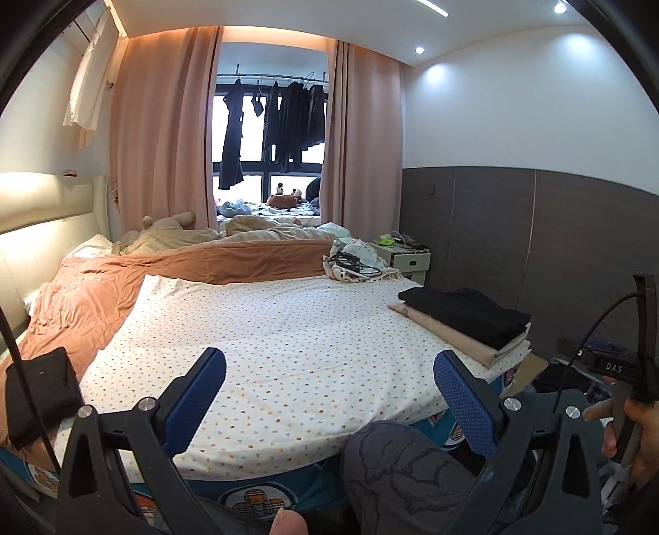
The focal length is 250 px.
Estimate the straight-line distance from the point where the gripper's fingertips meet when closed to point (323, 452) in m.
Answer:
0.360

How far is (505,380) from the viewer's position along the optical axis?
2.060ft

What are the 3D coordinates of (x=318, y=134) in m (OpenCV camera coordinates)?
(-0.076, -1.381, 2.164)

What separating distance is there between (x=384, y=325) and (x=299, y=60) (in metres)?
2.550

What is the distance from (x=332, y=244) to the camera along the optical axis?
4.520 ft

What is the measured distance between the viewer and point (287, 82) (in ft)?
6.605

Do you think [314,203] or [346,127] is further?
[314,203]

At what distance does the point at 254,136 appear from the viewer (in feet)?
7.504

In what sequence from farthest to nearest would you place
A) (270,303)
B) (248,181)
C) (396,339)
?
(248,181), (270,303), (396,339)

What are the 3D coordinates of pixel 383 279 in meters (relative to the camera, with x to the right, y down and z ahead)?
(0.276, 0.003, 1.225)

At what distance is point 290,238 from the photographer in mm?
1365

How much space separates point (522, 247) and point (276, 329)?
1.559 meters

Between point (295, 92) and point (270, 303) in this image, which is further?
point (295, 92)

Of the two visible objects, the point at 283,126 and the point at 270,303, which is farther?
the point at 283,126

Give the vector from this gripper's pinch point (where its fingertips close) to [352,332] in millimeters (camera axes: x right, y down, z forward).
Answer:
(76, 124, 605)

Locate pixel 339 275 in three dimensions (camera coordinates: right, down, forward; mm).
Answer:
(58, -16, 1174)

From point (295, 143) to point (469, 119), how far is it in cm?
160.4

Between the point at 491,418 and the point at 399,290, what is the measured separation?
1047 mm

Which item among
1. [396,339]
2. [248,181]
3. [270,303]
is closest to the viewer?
[396,339]

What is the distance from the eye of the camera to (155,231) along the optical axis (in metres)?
1.318

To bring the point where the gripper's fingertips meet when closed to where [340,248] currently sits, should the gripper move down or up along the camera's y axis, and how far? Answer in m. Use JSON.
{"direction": "up", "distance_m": 0.197}

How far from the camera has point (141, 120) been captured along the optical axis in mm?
1250

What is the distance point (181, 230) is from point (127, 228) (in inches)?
20.31

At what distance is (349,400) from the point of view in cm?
46.4

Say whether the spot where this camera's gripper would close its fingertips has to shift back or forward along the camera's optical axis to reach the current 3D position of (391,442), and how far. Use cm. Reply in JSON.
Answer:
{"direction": "forward", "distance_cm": 19.2}

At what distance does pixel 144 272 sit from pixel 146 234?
39.9 centimetres

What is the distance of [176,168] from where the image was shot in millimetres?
1492
